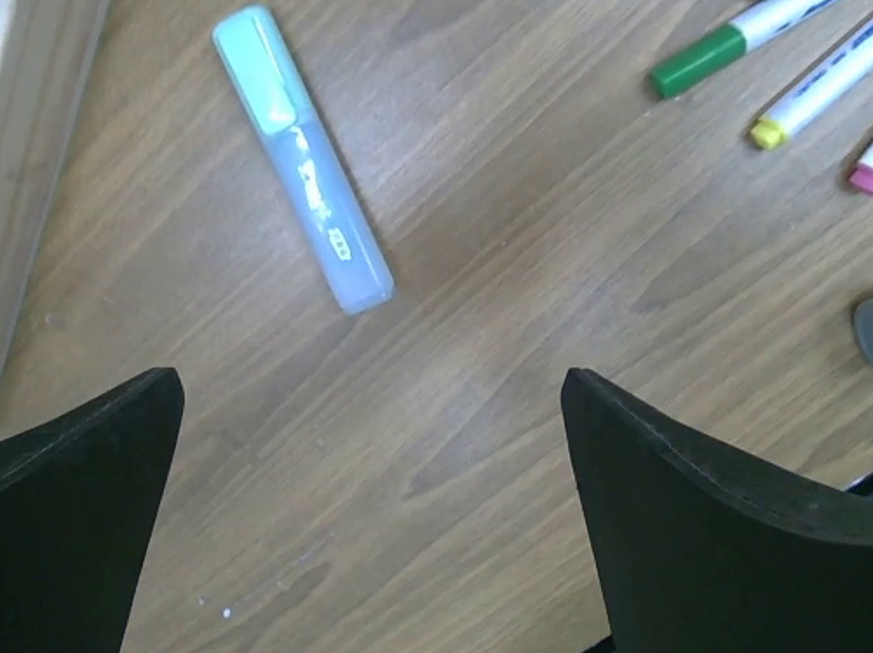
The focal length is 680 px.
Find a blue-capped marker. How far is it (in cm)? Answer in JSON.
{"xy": [263, 74], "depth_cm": 24.2}
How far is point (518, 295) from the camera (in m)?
0.266
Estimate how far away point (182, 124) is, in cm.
26.7
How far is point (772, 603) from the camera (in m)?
0.066
